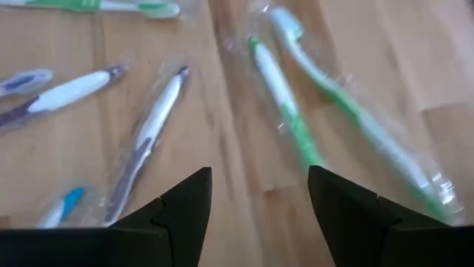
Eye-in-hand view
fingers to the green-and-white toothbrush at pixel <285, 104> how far ~7.5 cm.
